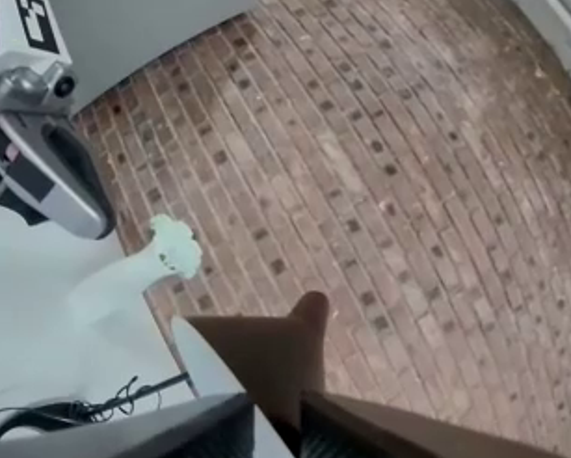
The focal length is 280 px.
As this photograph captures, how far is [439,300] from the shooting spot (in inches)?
28.67

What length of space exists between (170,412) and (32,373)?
0.49m

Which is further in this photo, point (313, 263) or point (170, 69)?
point (170, 69)

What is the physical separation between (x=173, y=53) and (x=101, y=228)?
38.19 inches

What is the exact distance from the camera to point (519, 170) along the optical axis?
0.75m

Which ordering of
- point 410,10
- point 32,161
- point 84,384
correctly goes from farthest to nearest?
point 410,10 → point 84,384 → point 32,161

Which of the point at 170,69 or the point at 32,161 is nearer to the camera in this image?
the point at 32,161

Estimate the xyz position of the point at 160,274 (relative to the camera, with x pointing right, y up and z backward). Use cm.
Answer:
(-24.7, -8.8, -52.4)

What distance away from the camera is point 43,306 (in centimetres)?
42.7

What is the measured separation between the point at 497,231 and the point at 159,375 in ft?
3.41

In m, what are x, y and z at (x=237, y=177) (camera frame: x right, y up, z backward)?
(-0.139, 0.149, -0.803)

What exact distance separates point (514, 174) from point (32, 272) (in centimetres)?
129.3

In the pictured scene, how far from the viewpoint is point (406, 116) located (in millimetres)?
792

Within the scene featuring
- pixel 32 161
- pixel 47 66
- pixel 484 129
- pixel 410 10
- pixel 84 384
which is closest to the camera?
pixel 32 161

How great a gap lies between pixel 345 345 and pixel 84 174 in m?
0.73

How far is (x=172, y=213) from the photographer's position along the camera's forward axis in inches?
31.71

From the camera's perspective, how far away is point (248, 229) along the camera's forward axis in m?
0.78

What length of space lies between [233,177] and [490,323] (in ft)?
2.88

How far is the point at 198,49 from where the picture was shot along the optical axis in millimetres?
863

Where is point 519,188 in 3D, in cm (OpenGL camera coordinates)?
(74.0, 13.8, -74.6)

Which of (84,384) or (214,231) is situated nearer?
(84,384)

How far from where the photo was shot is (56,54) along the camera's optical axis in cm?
16.3

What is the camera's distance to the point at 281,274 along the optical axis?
765 millimetres
